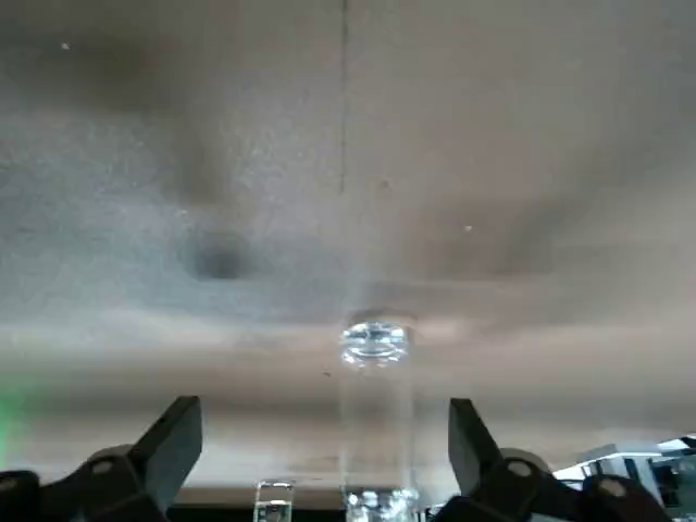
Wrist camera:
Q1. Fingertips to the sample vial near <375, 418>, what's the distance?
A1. 4 cm

